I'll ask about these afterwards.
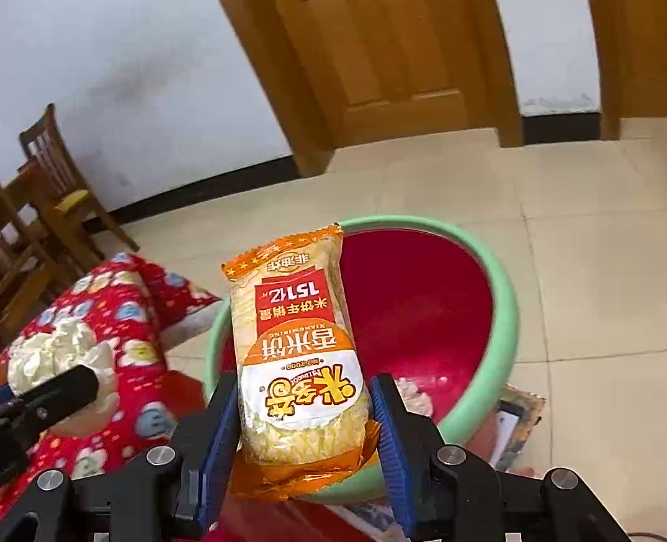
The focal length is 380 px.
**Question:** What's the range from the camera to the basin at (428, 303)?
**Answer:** 15.3 inches

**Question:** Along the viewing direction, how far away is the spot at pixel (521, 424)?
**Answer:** 15.5 inches

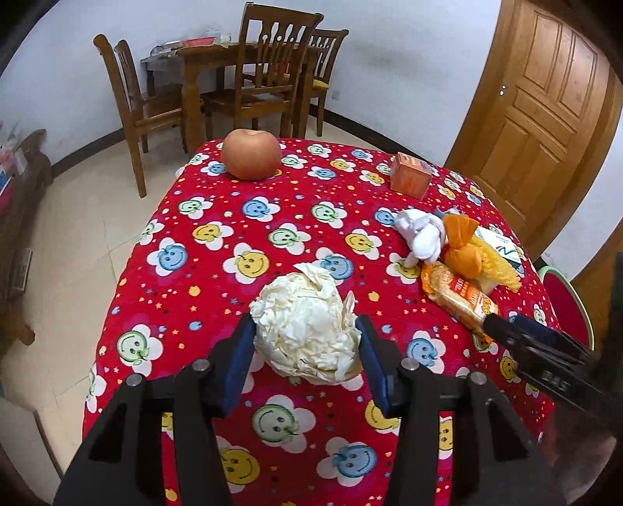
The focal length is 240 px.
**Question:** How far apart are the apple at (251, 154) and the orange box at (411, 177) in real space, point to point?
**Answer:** 8.1 inches

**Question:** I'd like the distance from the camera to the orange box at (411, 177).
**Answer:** 11.3 inches

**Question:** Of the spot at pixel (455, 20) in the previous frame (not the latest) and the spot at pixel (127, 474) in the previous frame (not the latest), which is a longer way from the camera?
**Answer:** the spot at pixel (455, 20) in the previous frame (not the latest)

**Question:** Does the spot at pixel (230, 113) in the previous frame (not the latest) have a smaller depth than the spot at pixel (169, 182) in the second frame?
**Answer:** nope

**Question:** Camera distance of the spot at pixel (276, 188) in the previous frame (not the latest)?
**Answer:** 69.0 inches

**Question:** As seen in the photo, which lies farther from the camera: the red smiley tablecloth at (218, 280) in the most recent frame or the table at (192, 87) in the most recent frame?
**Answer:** the table

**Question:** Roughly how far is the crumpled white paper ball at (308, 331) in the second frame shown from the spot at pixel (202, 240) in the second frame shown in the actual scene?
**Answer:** 5.9 inches

